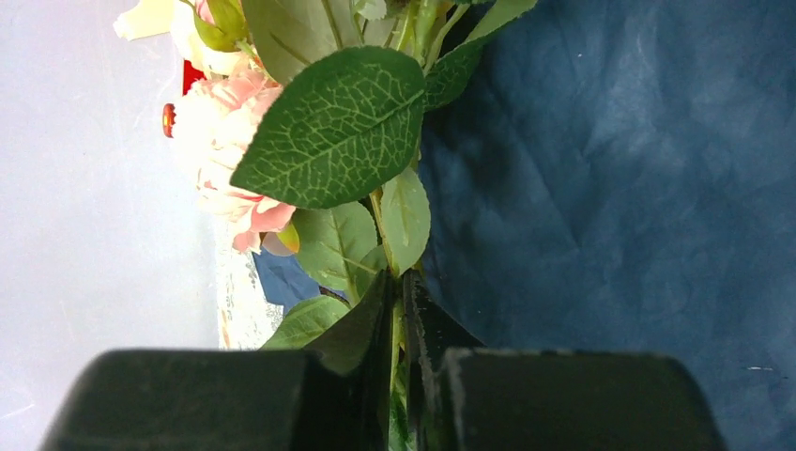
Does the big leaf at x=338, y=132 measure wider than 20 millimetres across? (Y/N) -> Y
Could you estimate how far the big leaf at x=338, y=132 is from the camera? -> About 9.8 centimetres
